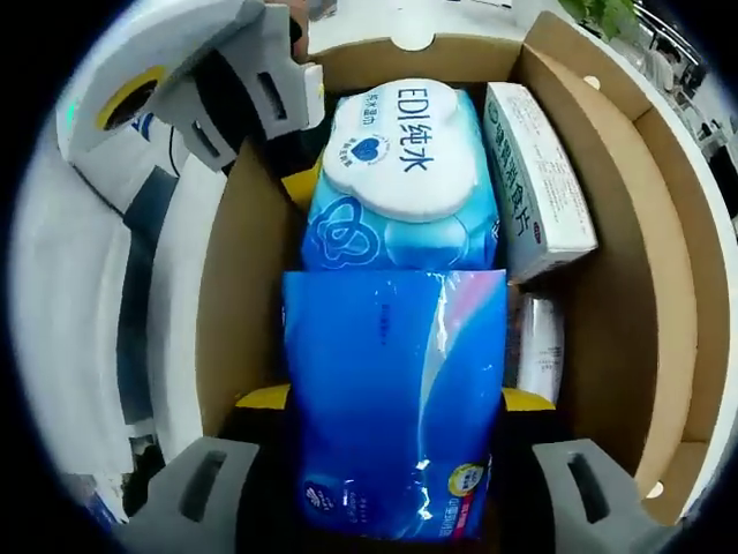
Query: Say how far the box at (x=236, y=289) is from the point at (x=258, y=327). Report lengths in cm. Leave out the unit.
Result: 2
Query: Let me know the depth of the blue pack at (x=394, y=404). Report lengths in cm. Leave out the unit.
Result: 8
Query: Range to the box at (x=236, y=289) (cm)? Leave out the unit.
Result: 9
Query: How far from the blue pack at (x=394, y=404) is the wipes at (x=401, y=173) (cm)? Leave out the unit.
Result: 9
Query: How far do you reckon the small white bottle at (x=539, y=346) is from the point at (x=430, y=341) (cm)? Leave out the unit.
Result: 6
Query: What is the true 3D distance from the point at (x=495, y=337) to the point at (x=185, y=375) (cm)? Leave out the unit.
Result: 25
